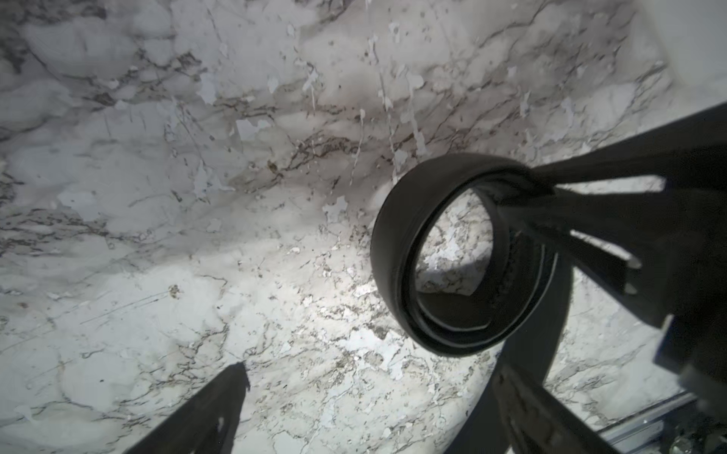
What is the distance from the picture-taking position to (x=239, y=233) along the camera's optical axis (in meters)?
0.145

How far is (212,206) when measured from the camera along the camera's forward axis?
0.139m

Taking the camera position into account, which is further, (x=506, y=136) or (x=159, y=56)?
(x=506, y=136)

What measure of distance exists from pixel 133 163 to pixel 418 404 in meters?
0.238

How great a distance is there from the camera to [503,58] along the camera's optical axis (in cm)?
15.3

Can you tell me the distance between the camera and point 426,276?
0.177m

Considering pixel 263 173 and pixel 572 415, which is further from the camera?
pixel 263 173

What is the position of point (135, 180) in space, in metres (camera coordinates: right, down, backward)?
(-0.117, -0.024, -0.129)

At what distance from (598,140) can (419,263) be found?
0.153m

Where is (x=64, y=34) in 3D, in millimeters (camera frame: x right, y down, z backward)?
(-132, -81, -111)

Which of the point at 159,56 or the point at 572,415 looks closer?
the point at 572,415

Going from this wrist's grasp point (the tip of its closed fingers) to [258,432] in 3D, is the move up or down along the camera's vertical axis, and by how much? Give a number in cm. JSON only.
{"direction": "down", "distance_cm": 8.2}

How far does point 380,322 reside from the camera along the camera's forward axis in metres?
0.178

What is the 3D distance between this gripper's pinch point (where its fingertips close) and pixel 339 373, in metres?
0.098

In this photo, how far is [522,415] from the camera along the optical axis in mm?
75

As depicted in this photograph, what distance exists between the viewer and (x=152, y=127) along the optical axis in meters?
0.125

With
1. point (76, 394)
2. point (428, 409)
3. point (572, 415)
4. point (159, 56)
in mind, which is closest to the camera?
point (572, 415)

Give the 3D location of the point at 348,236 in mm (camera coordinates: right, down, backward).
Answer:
(-12, 3, -159)

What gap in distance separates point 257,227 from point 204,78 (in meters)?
0.074

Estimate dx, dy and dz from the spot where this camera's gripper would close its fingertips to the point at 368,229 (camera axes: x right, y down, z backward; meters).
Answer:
(0.001, -0.052, -0.065)

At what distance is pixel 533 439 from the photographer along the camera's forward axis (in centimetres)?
7.2

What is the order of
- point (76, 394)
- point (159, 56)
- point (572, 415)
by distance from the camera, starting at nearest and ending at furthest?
point (572, 415) < point (159, 56) < point (76, 394)

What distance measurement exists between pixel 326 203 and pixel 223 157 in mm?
59

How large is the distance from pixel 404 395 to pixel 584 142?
0.218m

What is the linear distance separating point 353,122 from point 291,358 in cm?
14.6

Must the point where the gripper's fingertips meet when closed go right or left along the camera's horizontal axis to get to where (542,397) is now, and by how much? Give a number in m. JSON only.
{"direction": "right", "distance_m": 0.048}

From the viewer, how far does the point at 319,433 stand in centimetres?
19.0
